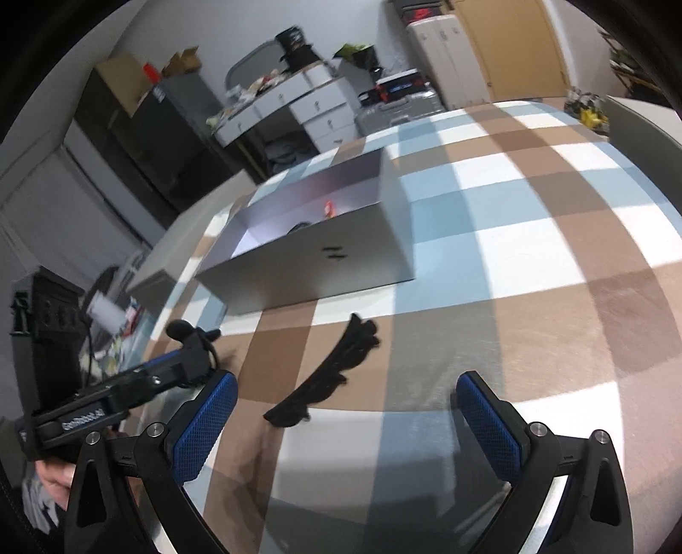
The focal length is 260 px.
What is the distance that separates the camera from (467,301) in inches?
5.71

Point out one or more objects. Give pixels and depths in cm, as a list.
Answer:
- checked cloth [533, 239]: 14.5 cm
- box [316, 260]: 17.4 cm

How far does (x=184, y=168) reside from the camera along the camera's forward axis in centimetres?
168.0

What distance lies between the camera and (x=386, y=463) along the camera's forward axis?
11.0 centimetres

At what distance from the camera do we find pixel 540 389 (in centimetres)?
9.5

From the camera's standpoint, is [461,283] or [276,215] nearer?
[461,283]

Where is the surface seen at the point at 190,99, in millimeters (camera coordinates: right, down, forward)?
(-1205, -1503, 1304)

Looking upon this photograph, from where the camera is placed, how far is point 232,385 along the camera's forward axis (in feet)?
0.330

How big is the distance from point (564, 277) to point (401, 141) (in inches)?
12.82

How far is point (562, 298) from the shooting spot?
113 mm

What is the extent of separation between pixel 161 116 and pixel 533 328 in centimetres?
234.7

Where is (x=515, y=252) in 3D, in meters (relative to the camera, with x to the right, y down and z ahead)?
(0.110, -0.029, 0.147)

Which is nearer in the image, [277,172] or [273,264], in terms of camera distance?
[273,264]

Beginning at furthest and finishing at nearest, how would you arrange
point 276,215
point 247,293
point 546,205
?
point 276,215, point 247,293, point 546,205

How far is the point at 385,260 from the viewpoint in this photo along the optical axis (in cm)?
16.5

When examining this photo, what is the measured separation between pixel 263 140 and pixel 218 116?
18.74 inches

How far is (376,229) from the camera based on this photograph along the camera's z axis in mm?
147

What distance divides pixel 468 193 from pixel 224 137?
6.377ft
